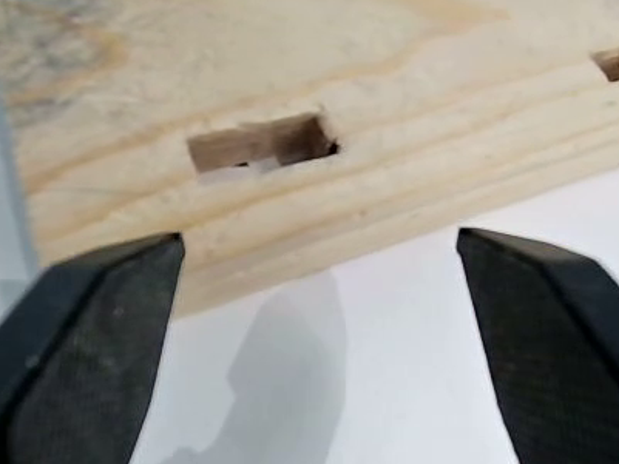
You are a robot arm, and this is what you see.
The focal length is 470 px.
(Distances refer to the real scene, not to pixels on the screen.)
the spot at pixel x=309, y=79 to the spot at pixel x=307, y=339 straight line ... 2.8 inches
depth of the spot at pixel x=317, y=289 ... 5.2 inches
camera-to-spot at pixel x=432, y=438 distance ... 4.7 inches
more distant of the spot at pixel x=209, y=213 / the spot at pixel x=309, y=79 ... the spot at pixel x=309, y=79
